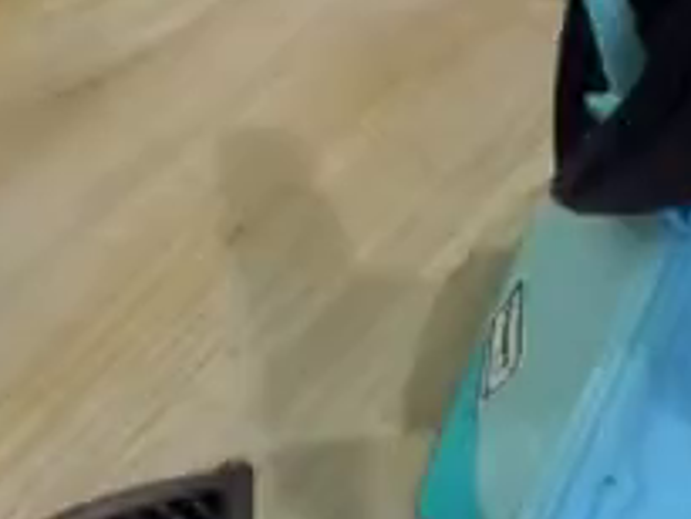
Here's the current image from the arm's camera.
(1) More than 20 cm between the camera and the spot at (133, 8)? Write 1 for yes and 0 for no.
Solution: 1
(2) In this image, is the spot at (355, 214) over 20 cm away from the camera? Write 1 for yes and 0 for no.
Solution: 1
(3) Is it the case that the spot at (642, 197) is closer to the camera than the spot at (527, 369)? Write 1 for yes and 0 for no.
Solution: 1
